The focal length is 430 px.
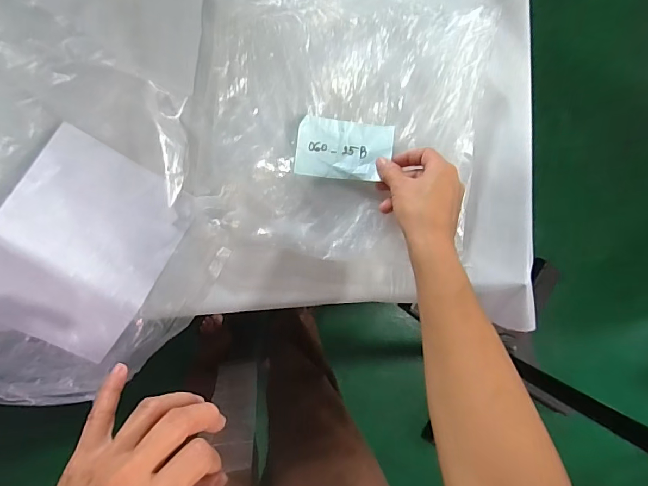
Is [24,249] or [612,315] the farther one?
[612,315]

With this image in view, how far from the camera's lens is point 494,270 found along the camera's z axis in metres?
0.503

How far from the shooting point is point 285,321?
1.017 m

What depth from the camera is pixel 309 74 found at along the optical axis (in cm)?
43.2

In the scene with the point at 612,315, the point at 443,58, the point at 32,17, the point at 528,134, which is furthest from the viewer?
the point at 612,315

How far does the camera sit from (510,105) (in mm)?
493

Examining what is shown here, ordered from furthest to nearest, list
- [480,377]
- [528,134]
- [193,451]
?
[528,134] → [480,377] → [193,451]

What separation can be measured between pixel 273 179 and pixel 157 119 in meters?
0.125

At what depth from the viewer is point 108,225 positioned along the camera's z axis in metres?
0.414

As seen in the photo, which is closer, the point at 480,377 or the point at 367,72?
the point at 480,377

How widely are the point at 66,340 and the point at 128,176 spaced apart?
177 mm

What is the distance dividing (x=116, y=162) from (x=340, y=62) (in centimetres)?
24.5

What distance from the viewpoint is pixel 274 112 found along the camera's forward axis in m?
0.431

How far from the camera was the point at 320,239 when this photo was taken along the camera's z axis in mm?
442

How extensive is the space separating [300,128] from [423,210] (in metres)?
0.157

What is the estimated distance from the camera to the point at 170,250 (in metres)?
0.429

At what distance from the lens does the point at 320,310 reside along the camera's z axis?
4.033ft

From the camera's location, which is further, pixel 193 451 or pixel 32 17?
pixel 32 17

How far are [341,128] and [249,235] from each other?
14.8 cm

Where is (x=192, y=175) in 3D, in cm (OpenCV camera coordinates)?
(-13.2, -6.8, 42.2)

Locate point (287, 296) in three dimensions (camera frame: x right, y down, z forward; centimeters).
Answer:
(-3.9, 5.6, 45.0)

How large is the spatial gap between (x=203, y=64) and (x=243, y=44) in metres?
0.046

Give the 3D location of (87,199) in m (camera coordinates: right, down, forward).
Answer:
(-0.229, -0.042, 0.406)
